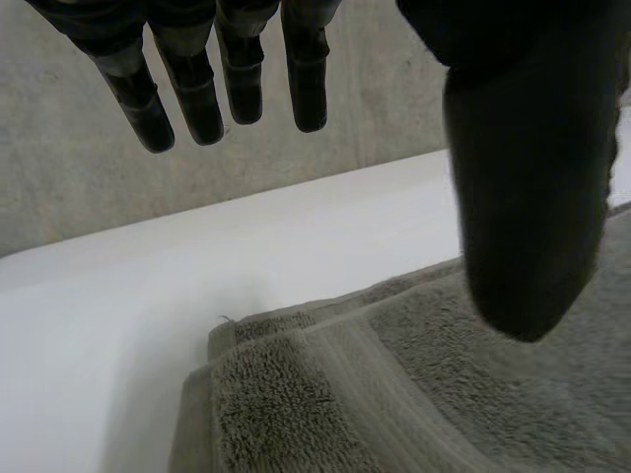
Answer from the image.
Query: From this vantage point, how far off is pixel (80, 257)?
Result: About 46.5 cm from the camera.
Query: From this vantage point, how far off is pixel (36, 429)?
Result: About 21.7 cm from the camera.
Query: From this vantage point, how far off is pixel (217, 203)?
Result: About 58.2 cm from the camera.
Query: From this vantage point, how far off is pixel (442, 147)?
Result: About 69.7 cm from the camera.
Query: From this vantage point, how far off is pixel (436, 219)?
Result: About 41.0 cm from the camera.
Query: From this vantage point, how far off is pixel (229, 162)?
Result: About 57.9 cm from the camera.
